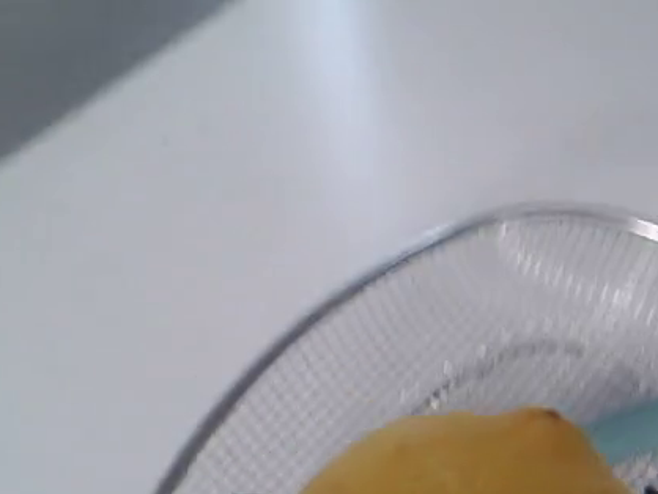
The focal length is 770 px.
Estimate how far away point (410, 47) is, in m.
0.508
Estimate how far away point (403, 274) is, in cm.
34.2
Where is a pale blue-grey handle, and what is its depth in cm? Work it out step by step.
Location: (654, 425)
Edges: (631, 406), (647, 454)
Size in the image = sqrt((647 - 631)^2 + (454 - 406)^2) = 51 px
True size: about 2.4 cm
Distance = focal length * true size / size in the image = 770 * 2.4 / 51 = 36.2 cm
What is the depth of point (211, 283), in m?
0.415
